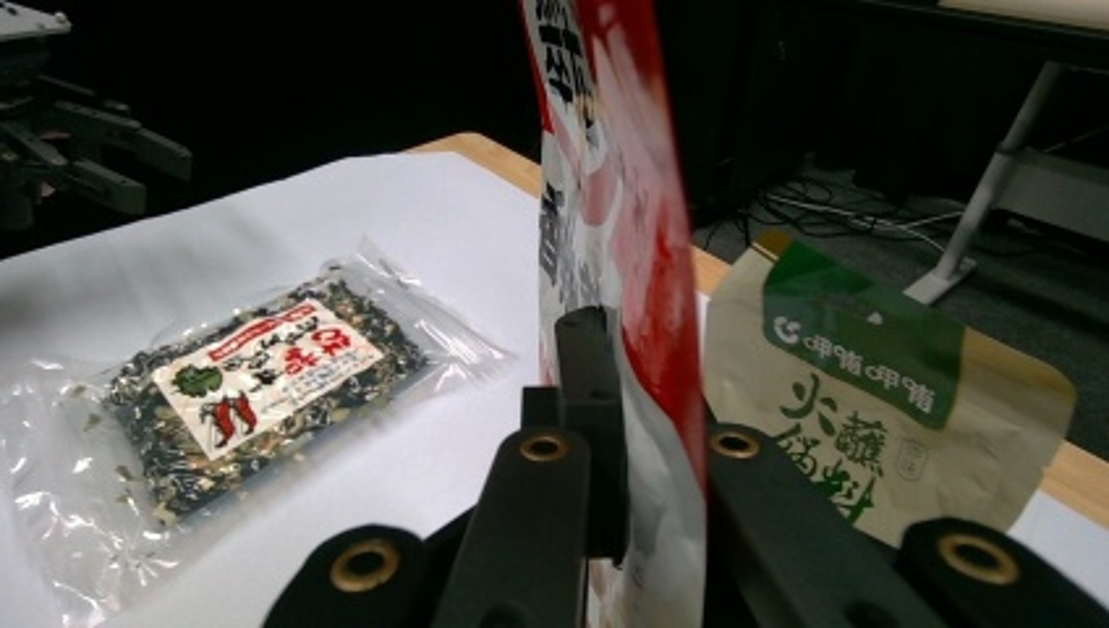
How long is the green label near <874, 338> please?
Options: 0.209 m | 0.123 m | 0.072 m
0.072 m
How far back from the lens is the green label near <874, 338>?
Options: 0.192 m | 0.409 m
0.192 m
